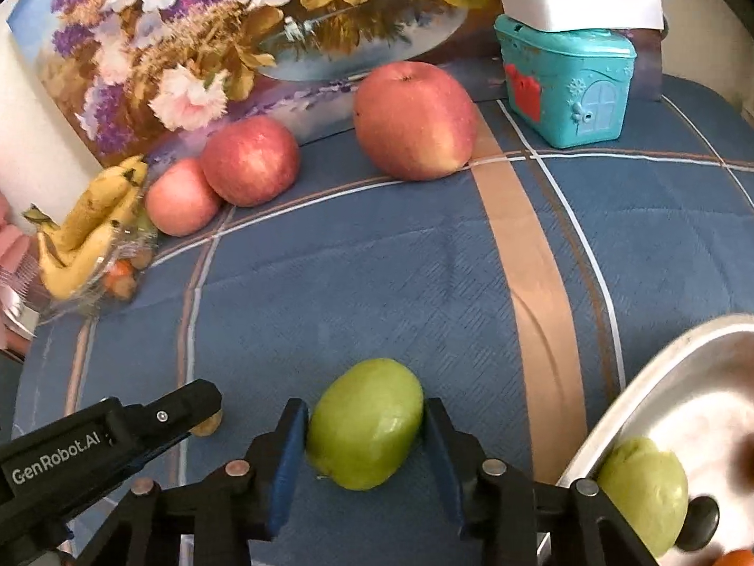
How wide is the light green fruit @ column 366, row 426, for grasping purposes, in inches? About 1.4 in across.
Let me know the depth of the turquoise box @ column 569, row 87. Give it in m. The depth is 0.116 m.
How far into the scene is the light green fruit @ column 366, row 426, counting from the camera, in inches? Roughly 3.9 in.
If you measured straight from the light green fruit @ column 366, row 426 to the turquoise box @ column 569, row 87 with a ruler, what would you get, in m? ~0.201 m
